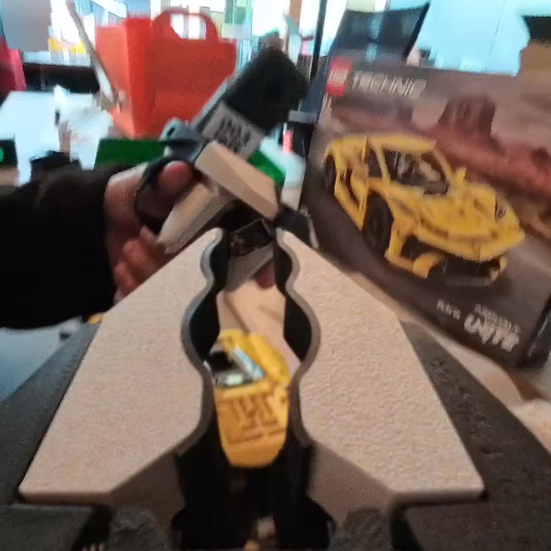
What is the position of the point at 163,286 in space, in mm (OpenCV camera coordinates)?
(-27, 3, 105)

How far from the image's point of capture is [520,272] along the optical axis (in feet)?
1.453

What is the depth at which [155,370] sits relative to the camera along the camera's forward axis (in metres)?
0.082

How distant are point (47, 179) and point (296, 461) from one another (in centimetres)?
31.6

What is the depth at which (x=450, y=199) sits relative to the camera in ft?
1.624

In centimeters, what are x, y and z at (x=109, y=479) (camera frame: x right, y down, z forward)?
(-2.4, 3.0, 6.4)

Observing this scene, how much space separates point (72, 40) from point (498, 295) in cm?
371.5

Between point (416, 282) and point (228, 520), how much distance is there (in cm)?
38.5

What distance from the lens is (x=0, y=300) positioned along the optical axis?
1.059ft

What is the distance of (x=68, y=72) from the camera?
124.60 inches

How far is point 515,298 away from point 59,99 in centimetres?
179.6

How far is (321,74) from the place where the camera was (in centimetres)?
152.0

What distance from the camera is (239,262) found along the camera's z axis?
0.227 m

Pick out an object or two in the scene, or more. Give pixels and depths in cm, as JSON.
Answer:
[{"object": "yellow car", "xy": [250, 400], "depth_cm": 28.2}]

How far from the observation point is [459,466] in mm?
68
